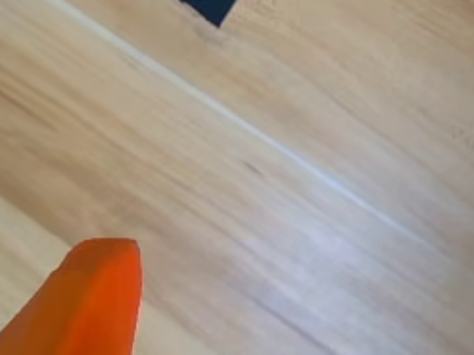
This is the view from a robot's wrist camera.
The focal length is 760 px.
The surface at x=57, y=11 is 0.0cm above the table.
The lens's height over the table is 31.6cm.
